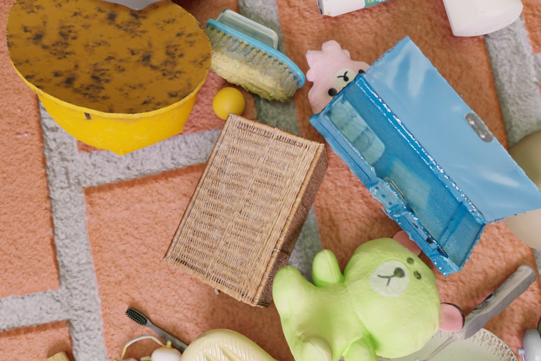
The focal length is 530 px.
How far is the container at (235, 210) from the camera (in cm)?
60.3
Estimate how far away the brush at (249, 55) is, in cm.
65.2
